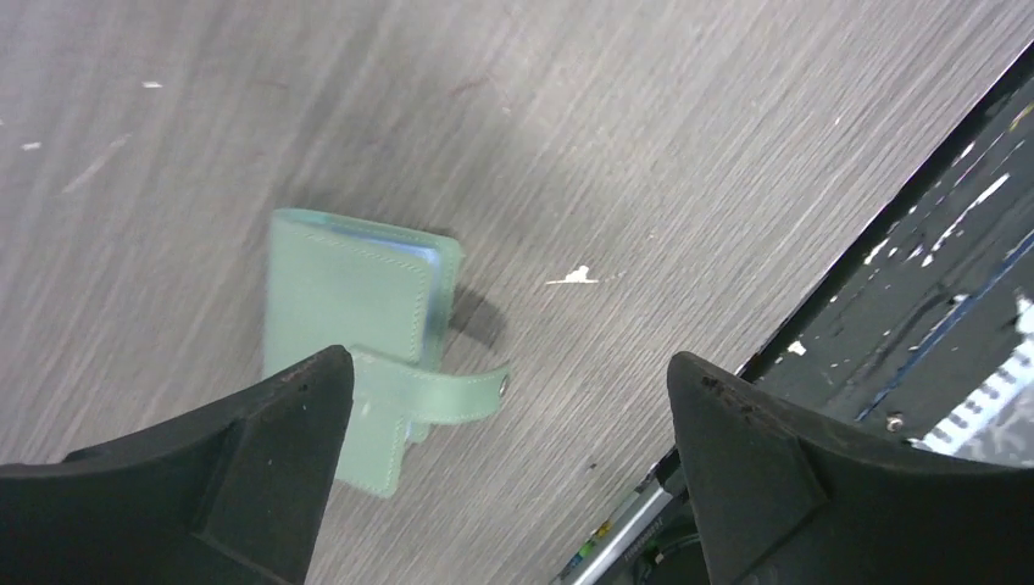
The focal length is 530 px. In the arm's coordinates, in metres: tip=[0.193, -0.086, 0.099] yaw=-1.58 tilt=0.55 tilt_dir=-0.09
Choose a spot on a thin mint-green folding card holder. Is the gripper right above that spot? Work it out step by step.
Thin mint-green folding card holder: pixel (360, 280)
Where the gripper would land: (500, 269)
Error right in the image ≈ -0.054 m
Error up in the image ≈ 0.007 m, ignoring height (the point only appears below the landing spot because of the viewpoint)
Image right, in the arm's axes = (cos(yaw), sin(yaw)) = (cos(-1.58), sin(-1.58)) = (-0.009, -1.000)
Image up, in the arm's axes = (-sin(yaw), cos(yaw)) = (1.000, -0.009)
Move = error right × image right + error up × image up = -0.054 × (-0.009, -1.000) + 0.007 × (1.000, -0.009) = (0.007, 0.054) m
Goal = tip + move = (0.193, -0.086) + (0.007, 0.054) = (0.200, -0.032) m
Distance to move = √(0.007² + 0.054²) = 0.054 m
Lined up (within 0.02 m)? 0.054 ≥ 0.02, so no
